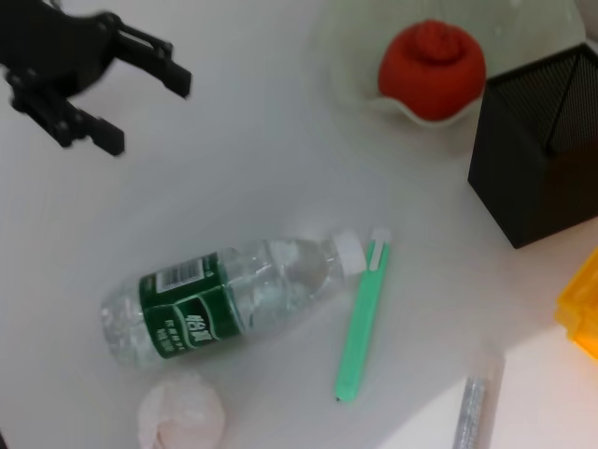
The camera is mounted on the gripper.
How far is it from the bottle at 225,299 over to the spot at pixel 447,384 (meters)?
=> 0.154 metres
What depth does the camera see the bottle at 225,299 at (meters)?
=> 0.375 metres
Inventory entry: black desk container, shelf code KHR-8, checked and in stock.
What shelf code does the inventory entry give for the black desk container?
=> Shelf code KHR-8
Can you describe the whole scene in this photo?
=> A clear plastic bottle with a green label lies on a pale surface beside a slim green tool. A black open container and a red rounded object on a pale, wavy-edged item are at the upper right, with part of a yellow object at the right edge. Black gripper fingers reach in from the upper left.
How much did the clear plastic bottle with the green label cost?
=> The photo can't tell us what the bottle cost.
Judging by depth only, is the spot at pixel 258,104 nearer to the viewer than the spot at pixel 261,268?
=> No
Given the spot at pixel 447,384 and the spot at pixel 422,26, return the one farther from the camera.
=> The spot at pixel 422,26
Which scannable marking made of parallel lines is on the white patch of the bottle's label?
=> Barcode
